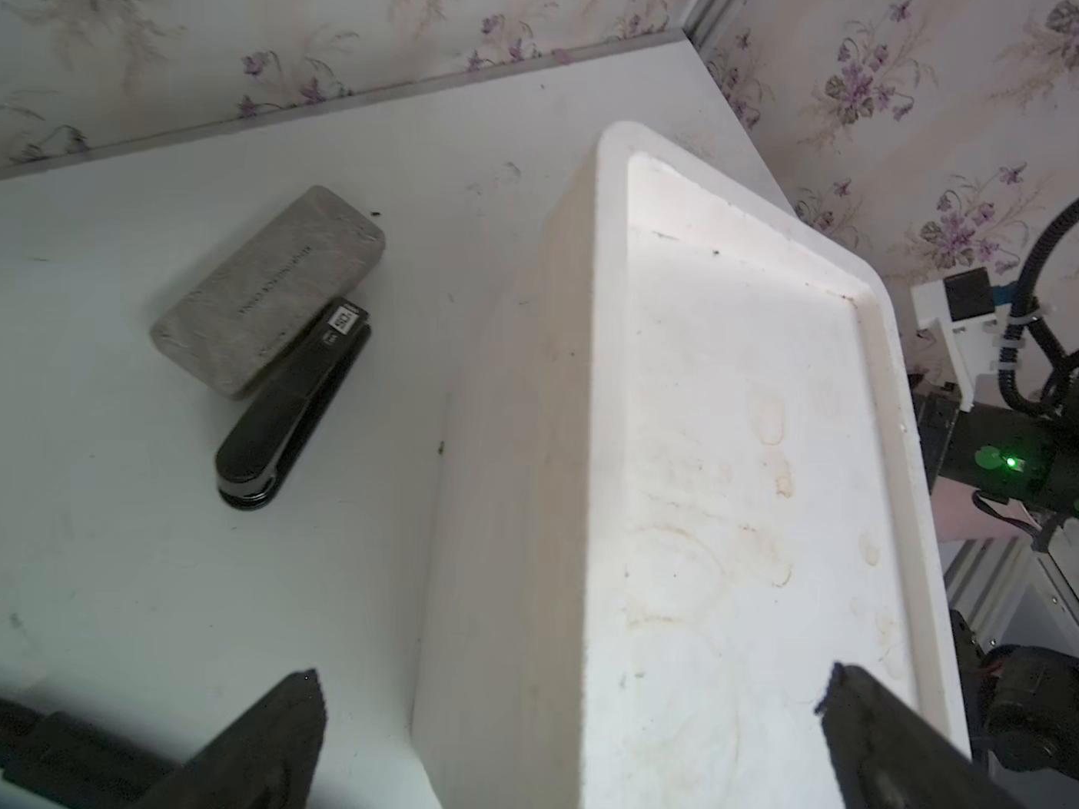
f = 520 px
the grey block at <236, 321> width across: 7.0 cm
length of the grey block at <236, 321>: 15.9 cm
